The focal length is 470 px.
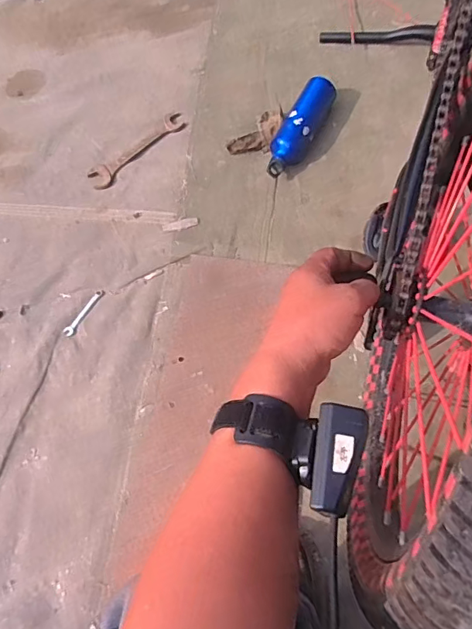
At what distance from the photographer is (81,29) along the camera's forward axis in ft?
3.934

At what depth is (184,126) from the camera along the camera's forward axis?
3.485 ft

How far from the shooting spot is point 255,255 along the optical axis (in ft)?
3.048

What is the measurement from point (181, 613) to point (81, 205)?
915mm

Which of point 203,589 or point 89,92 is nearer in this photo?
point 203,589

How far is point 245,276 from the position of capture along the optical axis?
35.64 inches

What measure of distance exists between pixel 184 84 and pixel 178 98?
0.046 m

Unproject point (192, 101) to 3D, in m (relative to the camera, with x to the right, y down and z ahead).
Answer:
(-0.101, -0.499, 1.087)

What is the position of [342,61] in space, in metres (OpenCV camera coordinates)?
(0.248, -0.590, 1.087)

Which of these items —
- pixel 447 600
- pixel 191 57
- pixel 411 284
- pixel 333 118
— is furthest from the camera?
pixel 191 57

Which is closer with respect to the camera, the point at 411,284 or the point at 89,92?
the point at 411,284

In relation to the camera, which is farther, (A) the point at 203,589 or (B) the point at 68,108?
(B) the point at 68,108

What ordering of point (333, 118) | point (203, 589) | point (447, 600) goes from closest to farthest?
point (447, 600), point (203, 589), point (333, 118)

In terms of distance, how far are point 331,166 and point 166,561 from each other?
0.889 meters

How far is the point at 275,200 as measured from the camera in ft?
3.190

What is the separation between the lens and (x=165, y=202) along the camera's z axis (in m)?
0.991

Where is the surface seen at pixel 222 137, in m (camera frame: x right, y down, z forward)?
(-0.031, -0.393, 1.036)

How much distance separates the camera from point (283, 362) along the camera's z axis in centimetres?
32.8

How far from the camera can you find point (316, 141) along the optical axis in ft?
3.264

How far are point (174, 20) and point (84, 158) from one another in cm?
46.3

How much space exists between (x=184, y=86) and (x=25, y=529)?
3.236ft

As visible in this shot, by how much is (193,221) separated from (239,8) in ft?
2.092

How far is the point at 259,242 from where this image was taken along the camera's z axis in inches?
36.94
